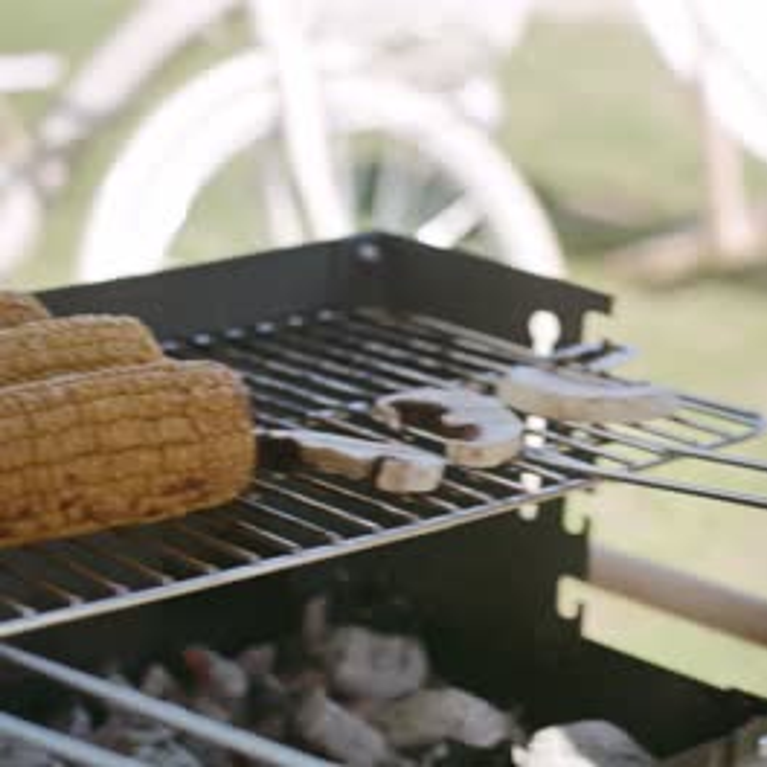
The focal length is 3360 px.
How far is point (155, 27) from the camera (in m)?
5.024
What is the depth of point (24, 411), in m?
2.210
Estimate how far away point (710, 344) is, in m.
5.706
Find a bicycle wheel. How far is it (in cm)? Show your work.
Location: (254, 193)
Edges: (108, 175), (533, 193)
Apparent size = sqrt((533 - 108)^2 + (193 - 175)^2) = 425 px
Real size ≈ 58.0 cm
Distance from the camera = focal length * real size / apparent size = 3360 * 58.0 / 425 = 458.5 cm
